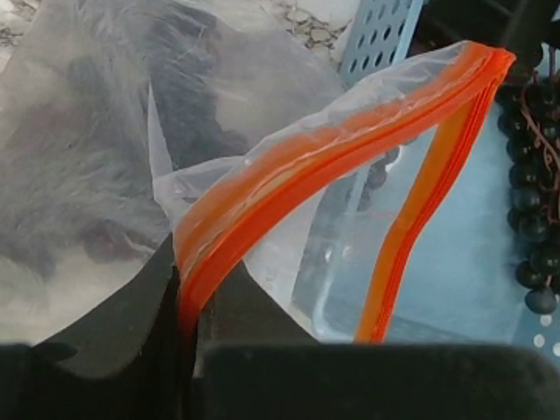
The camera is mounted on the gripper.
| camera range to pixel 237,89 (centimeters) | 34.8 |
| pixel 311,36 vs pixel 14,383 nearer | pixel 14,383 |
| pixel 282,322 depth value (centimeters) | 8.6 |
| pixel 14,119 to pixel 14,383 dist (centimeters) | 30.9 |
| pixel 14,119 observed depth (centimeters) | 30.8 |
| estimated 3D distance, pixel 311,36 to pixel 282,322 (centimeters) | 30.5 |
